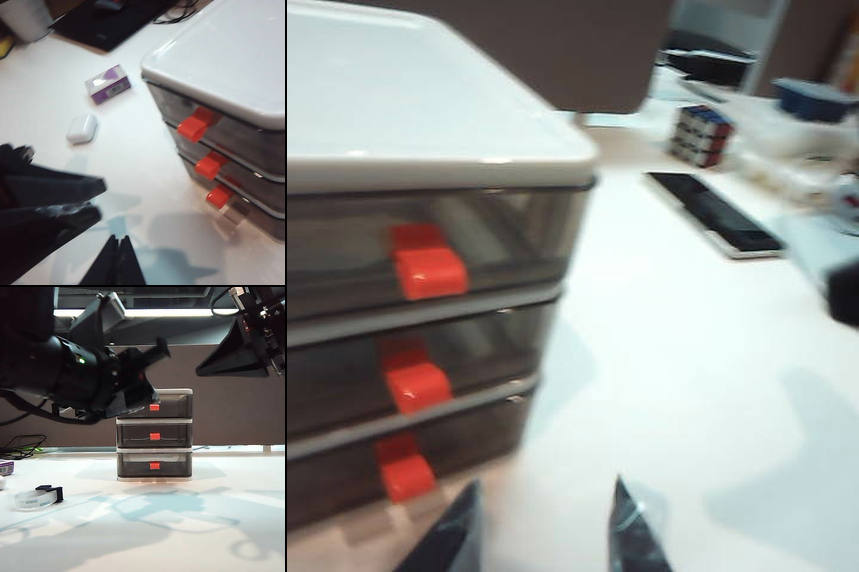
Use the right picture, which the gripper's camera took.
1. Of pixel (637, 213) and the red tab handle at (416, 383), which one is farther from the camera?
pixel (637, 213)
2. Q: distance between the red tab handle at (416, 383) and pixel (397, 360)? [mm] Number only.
12
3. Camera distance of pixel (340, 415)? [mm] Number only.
193
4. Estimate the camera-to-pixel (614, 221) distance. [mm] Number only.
512
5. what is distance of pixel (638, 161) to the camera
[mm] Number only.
669
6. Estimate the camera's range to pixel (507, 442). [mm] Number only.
260
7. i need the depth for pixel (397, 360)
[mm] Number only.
192
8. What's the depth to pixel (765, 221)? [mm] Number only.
604
